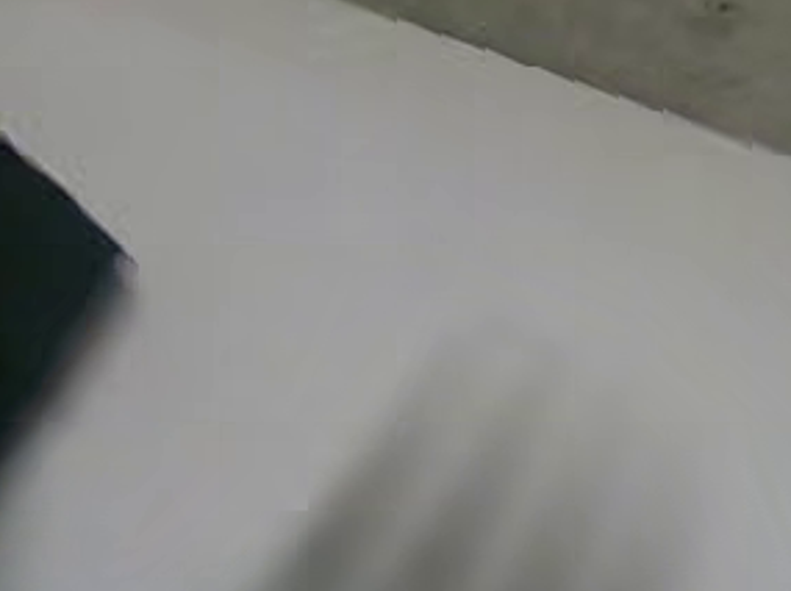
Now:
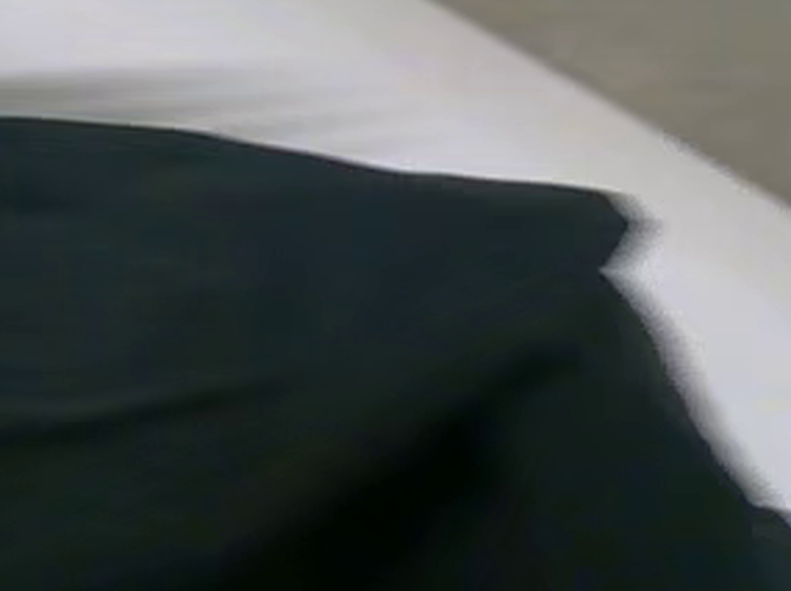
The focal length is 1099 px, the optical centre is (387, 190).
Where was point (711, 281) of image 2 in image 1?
[337, 104]
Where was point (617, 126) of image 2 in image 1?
out of view
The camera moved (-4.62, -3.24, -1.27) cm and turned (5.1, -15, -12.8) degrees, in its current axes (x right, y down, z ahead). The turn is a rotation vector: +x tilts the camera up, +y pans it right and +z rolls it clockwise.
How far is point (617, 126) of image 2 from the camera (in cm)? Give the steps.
Match in image 1: out of view, so can't triangulate
Estimated depth ≈ 76.6 cm
